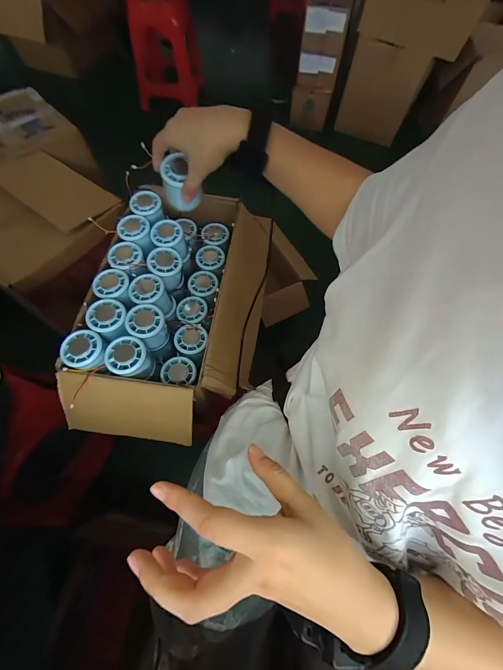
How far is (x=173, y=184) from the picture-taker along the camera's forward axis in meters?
0.40

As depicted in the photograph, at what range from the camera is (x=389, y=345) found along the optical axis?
0.18m

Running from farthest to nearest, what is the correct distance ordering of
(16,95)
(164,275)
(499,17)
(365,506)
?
(499,17), (16,95), (164,275), (365,506)

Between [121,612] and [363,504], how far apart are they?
741mm

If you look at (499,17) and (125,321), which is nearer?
(125,321)

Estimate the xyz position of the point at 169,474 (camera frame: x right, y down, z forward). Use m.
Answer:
(-0.285, 0.485, 1.002)

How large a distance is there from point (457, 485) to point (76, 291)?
1.06 metres

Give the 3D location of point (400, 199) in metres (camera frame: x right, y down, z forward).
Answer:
(0.110, -0.100, 0.212)

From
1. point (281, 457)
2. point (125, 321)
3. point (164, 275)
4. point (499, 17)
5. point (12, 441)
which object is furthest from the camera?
point (499, 17)

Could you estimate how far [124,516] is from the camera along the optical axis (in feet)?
2.59

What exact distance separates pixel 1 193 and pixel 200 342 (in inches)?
35.26

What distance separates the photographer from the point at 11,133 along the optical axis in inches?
40.96

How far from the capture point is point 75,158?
1.13 metres

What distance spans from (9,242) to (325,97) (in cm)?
177.8

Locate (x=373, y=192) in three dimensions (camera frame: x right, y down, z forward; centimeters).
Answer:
(11.0, -12.9, 26.0)

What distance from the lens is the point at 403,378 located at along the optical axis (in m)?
0.18

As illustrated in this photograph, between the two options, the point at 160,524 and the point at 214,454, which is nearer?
the point at 214,454

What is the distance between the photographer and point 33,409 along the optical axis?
2.089 feet

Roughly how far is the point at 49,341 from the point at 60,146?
0.74 metres

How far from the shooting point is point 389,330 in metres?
0.18

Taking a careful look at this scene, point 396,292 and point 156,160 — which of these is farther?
point 156,160

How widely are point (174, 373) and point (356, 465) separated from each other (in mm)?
329

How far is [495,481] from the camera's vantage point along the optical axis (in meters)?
0.16
